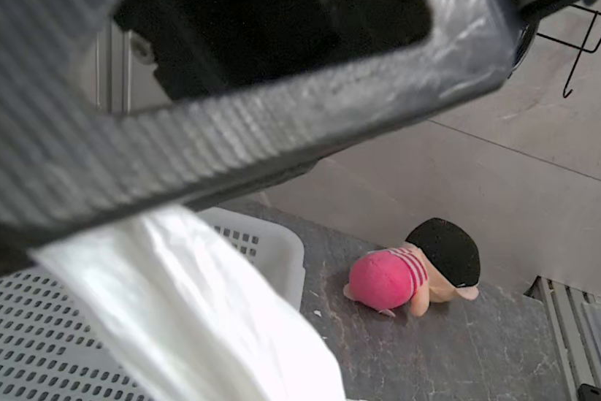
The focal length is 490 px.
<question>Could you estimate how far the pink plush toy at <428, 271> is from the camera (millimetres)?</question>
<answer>about 638 millimetres</answer>
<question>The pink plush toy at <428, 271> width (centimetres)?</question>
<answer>about 8.5 centimetres</answer>
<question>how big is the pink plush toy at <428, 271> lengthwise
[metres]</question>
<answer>about 0.185 metres</answer>
